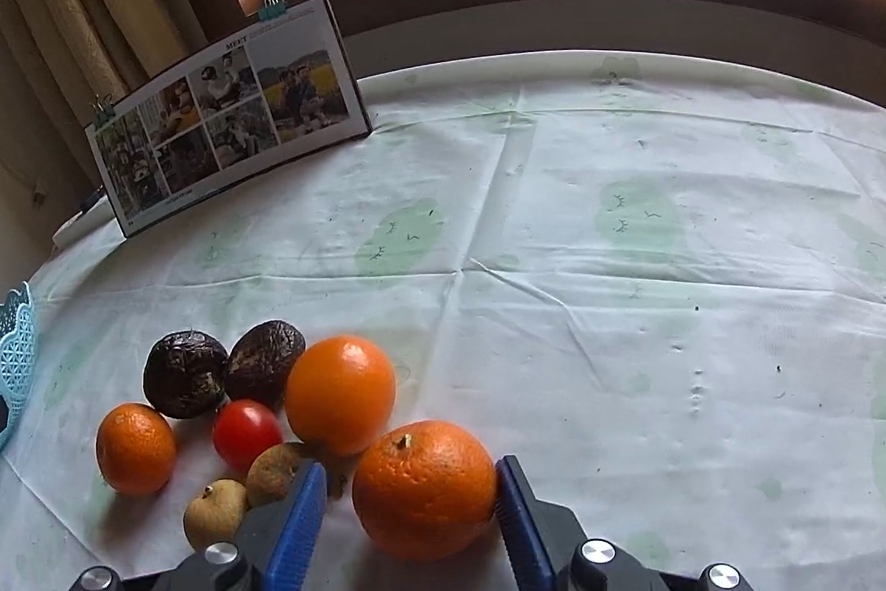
Comparing the orange seen at (427, 479) with the clipped photo board seen at (272, 94), the longer one in reality is the clipped photo board.
The side of the image the orange seen at (427, 479) must move toward to reach the red tomato seen at (244, 431) is the left.
toward the clipped photo board seen at (272, 94), the camera-relative depth direction for the red tomato seen at (244, 431): farther
If the orange seen at (427, 479) were picked up and set down at the clipped photo board seen at (272, 94), it would have traveled across the image to the left.
camera-frame move from the dark avocado seen at (184, 372) to the red tomato seen at (244, 431): 1.4 in to the right, 0.8 in down and 0.8 in back
